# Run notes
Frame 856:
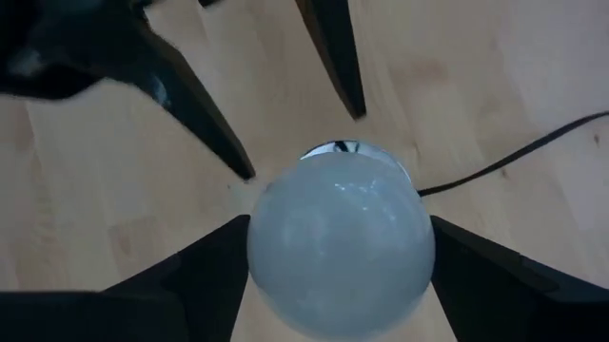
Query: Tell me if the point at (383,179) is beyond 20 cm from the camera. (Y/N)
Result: N
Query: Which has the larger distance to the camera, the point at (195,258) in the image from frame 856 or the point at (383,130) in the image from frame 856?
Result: I think the point at (383,130) in the image from frame 856.
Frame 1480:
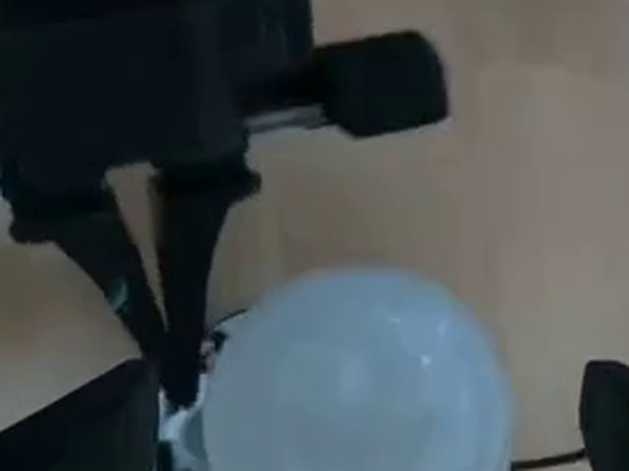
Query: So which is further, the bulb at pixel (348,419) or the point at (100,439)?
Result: Looks like the bulb at pixel (348,419).
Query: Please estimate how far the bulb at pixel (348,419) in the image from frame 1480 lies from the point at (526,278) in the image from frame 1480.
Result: They're about 17.6 cm apart.
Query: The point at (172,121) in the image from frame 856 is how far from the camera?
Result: That's 25.6 cm.
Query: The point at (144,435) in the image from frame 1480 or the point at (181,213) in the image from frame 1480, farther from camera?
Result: The point at (181,213) in the image from frame 1480 is deeper.
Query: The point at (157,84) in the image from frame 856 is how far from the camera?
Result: 11.4 cm, roughly.
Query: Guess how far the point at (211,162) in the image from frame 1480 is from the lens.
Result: I'd estimate 21.7 cm.
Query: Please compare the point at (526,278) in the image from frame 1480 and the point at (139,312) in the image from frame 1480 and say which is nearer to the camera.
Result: The point at (139,312) in the image from frame 1480 is nearer the lens.
